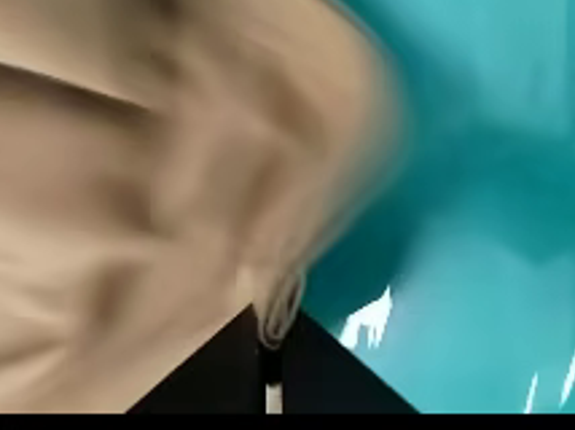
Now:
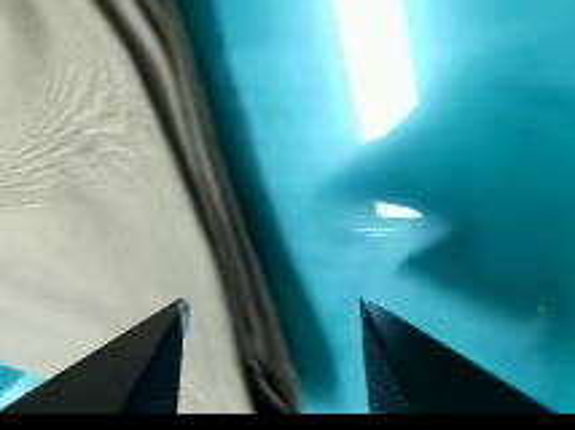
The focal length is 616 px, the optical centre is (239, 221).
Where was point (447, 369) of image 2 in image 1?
on the gripper
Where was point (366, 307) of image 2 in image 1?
on the gripper
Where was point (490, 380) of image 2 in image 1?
on the gripper
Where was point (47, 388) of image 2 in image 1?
on the gripper
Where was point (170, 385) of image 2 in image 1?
on the gripper
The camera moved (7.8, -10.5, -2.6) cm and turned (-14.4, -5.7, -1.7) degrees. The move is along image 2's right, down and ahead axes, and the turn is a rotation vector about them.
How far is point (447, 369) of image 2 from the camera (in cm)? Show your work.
In image 1: it moves with the camera, so can't triangulate
Depth by eye ≈ 12.0 cm
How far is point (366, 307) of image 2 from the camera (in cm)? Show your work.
In image 1: it moves with the camera, so can't triangulate
Depth by eye ≈ 15.8 cm
